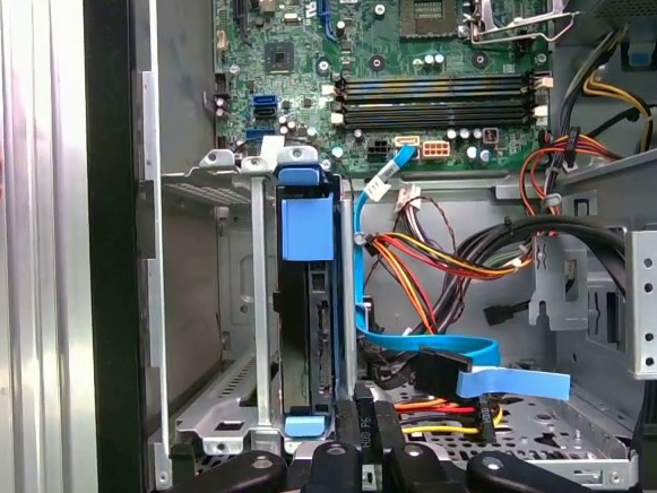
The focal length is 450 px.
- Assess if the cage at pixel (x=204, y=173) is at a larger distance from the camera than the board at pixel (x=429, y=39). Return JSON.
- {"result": false}
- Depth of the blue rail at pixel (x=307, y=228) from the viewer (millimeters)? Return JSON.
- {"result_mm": 191}
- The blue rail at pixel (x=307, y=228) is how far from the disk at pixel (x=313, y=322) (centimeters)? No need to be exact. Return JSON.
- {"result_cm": 4}
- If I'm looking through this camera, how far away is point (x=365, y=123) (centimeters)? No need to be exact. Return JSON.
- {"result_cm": 32}
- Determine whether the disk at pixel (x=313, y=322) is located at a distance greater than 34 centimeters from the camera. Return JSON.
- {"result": false}
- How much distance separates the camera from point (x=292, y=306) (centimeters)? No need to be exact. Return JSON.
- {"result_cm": 20}
